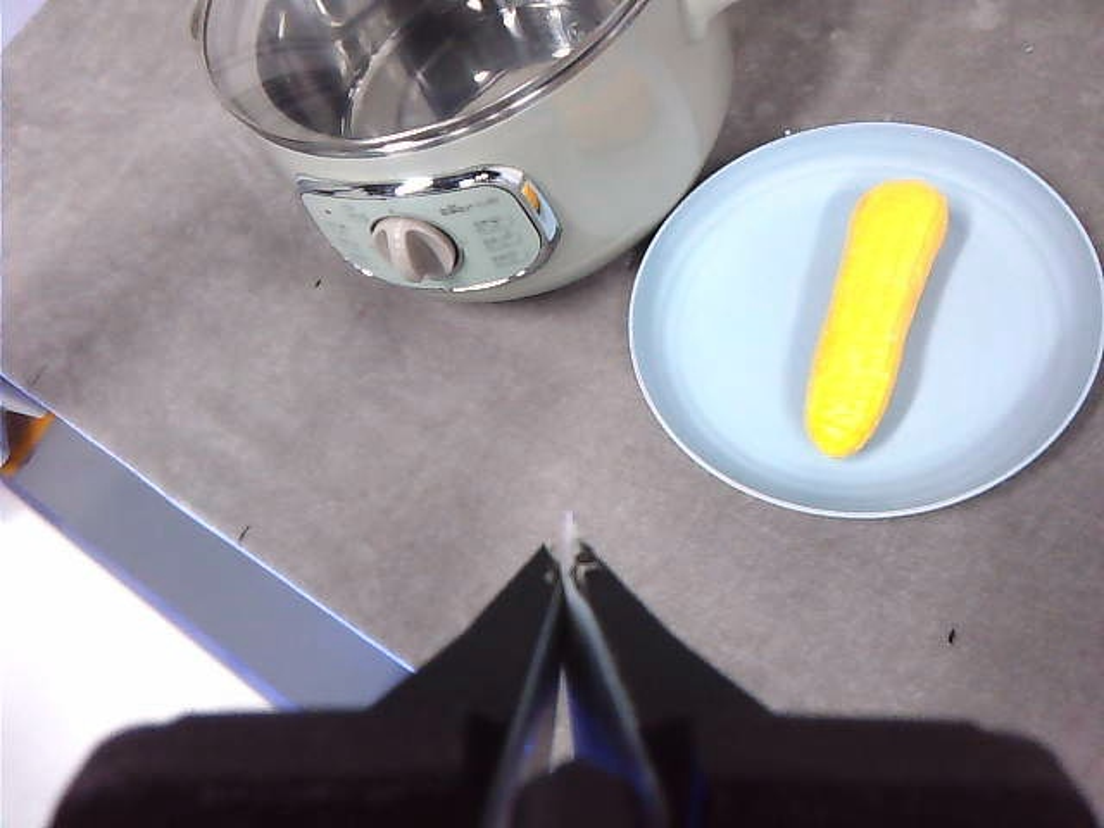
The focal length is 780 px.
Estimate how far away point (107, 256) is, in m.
0.55
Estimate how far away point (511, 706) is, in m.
0.08
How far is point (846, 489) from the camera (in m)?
0.34
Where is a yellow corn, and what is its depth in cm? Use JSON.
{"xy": [899, 223], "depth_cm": 34.3}
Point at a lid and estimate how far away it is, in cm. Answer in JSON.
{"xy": [328, 76], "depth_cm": 43.7}
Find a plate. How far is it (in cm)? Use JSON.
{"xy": [737, 271], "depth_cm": 39.5}
